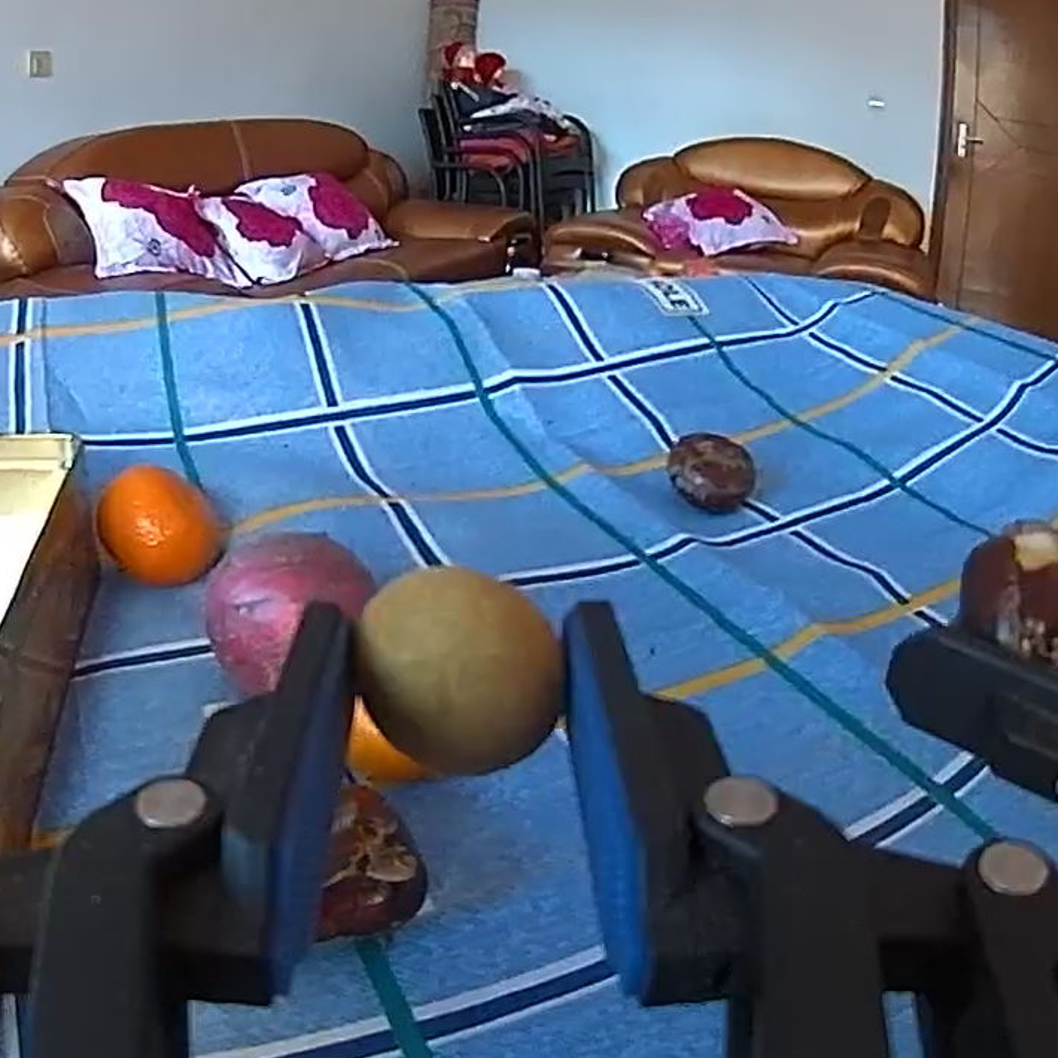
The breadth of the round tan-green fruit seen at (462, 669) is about 0.026 m.
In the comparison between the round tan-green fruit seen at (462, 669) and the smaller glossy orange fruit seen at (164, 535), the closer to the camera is the round tan-green fruit.
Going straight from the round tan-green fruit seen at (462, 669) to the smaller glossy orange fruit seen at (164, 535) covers 0.231 m.
